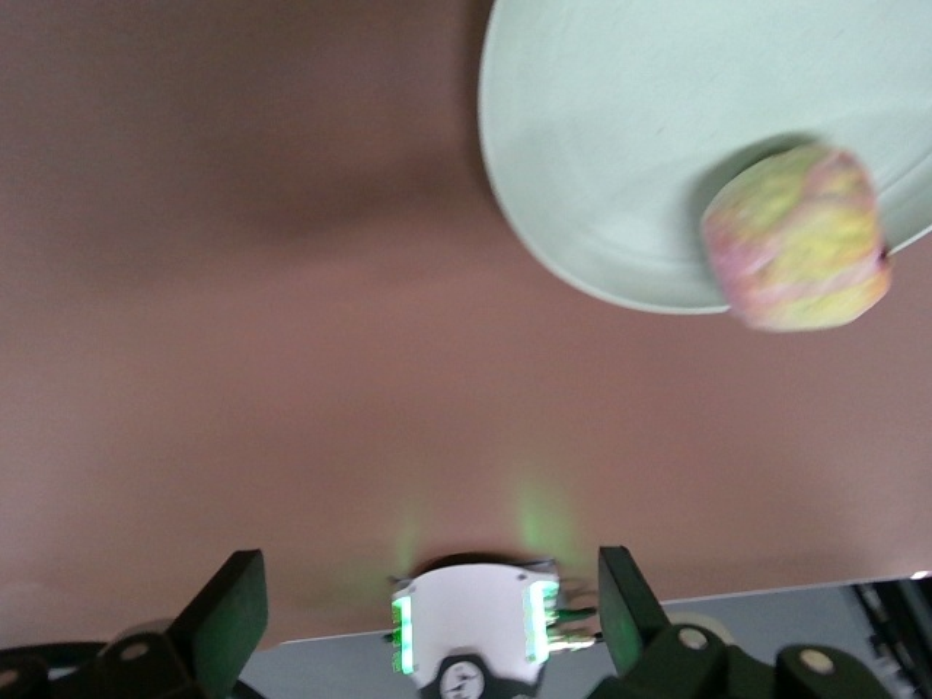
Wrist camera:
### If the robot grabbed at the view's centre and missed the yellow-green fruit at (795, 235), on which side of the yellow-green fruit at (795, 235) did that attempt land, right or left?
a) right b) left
b) left

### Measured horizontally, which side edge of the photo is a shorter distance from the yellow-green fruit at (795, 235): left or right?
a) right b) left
a) right

